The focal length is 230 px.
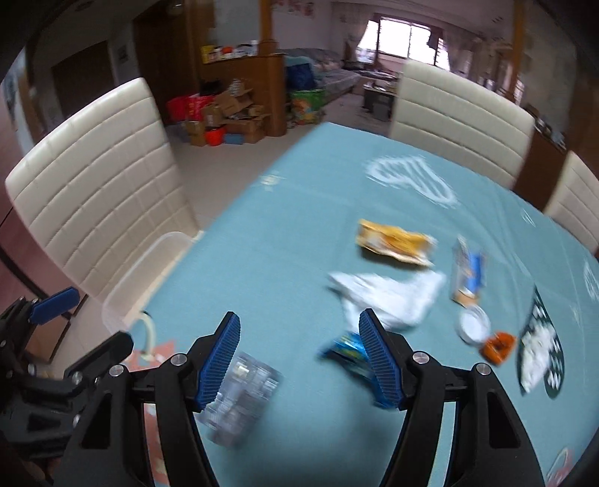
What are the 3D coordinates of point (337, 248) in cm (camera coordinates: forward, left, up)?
(24.5, -4.1, 0.7)

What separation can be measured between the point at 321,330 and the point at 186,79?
2.777 meters

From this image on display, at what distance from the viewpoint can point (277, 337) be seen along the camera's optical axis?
7.38 inches

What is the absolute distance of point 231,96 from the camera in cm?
163.3

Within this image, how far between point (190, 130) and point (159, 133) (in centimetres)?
203.5

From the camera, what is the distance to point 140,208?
0.453 metres

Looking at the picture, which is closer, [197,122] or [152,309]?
[152,309]

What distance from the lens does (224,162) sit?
71.51 inches

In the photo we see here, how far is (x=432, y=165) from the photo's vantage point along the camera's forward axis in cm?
37.0

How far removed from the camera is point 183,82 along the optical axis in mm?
1764

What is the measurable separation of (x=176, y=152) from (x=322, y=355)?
257.7 cm

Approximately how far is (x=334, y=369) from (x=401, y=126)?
0.584 meters

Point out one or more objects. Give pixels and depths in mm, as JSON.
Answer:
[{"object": "blue wrapper", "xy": [347, 348], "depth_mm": 149}]

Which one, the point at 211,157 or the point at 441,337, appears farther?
the point at 211,157

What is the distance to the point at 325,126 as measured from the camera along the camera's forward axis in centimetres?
46.5

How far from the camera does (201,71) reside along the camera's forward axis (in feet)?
5.529

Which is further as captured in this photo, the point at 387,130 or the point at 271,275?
the point at 387,130

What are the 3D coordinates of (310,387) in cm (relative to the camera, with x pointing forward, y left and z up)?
(16.1, -0.9, -10.5)
